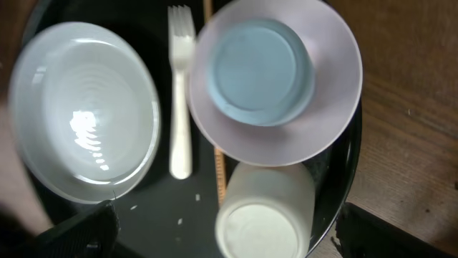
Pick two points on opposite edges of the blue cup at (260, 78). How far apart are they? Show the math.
Actual span ≈ 5.9 cm
Edges: (260, 18), (260, 125)
Span in the image = 125 − 18 = 107 px
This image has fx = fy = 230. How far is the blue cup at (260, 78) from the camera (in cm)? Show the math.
Distance = focal length × actual span / span in the image = 230 × 5.9 / 107 = 12.7 cm
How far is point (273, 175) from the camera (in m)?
0.16
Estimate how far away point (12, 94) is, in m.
0.27
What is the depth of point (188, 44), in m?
0.23
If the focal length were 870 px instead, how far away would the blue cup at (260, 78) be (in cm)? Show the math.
Distance = focal length × actual span / span in the image = 870 × 5.9 / 107 = 48.0 cm
